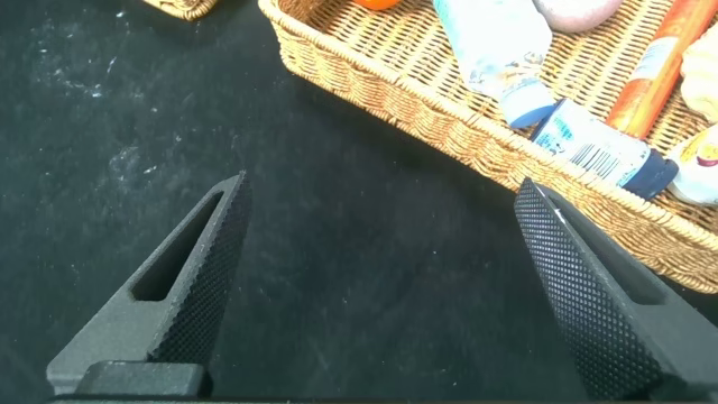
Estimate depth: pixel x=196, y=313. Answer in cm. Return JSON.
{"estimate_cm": 8.4}
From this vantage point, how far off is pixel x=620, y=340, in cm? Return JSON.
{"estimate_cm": 7.5}
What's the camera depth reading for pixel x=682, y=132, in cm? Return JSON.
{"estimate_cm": 28.0}
